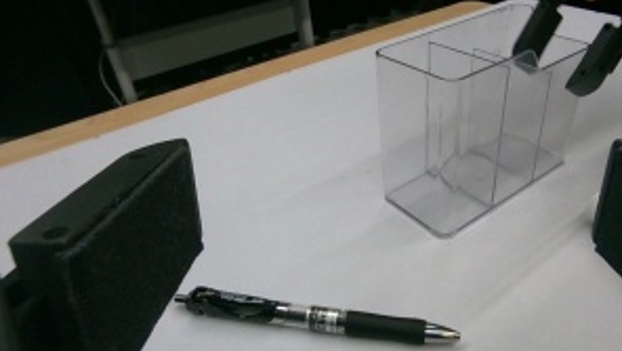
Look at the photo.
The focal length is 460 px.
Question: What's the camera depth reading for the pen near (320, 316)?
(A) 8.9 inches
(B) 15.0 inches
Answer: A

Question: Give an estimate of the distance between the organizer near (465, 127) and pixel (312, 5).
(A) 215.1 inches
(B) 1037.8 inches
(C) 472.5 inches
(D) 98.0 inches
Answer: D

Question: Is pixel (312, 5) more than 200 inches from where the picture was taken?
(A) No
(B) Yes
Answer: A

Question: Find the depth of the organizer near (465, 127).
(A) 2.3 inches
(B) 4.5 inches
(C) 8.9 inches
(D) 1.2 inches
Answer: C

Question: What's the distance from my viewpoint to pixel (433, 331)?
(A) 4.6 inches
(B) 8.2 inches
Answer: B

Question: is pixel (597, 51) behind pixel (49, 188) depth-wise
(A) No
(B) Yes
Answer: A

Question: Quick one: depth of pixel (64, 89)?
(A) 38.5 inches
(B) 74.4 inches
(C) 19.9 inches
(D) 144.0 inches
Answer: B

